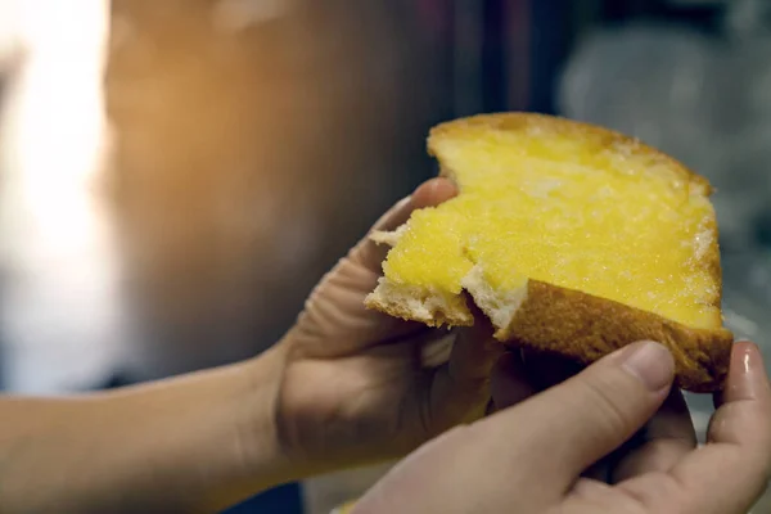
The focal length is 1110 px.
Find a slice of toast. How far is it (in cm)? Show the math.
Location: (563, 244)
Endpoints: (373, 234), (720, 285)
Apparent size = √((720 − 373)² + (285 − 234)²) = 351 px
True size ≈ 10.5 cm
Distance = focal length × true size / apparent size = 1110 × 10.5 / 351 = 33.2 cm
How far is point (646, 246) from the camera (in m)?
0.337
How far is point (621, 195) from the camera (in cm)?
35.7
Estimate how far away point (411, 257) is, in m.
0.323
